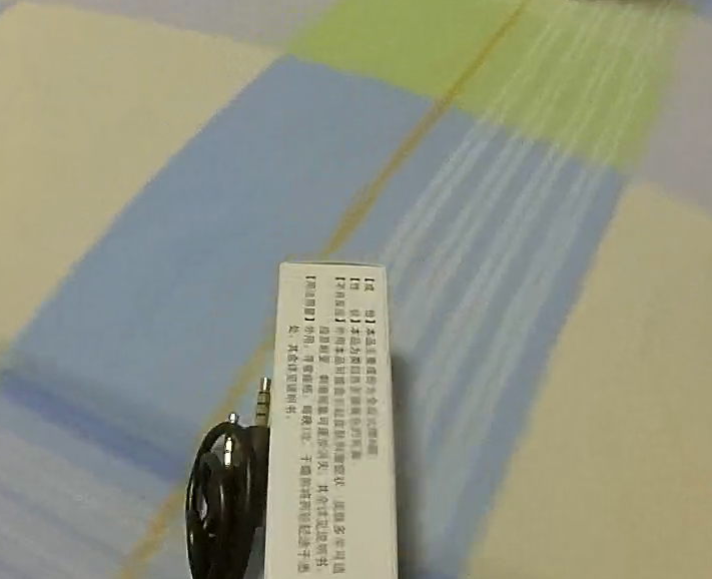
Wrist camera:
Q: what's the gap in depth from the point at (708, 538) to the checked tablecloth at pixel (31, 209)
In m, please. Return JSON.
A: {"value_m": 0.055}
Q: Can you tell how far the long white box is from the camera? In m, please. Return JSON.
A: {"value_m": 0.126}
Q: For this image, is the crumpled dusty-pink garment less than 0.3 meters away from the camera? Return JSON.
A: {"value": null}
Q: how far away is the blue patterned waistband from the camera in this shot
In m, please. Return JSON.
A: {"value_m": null}
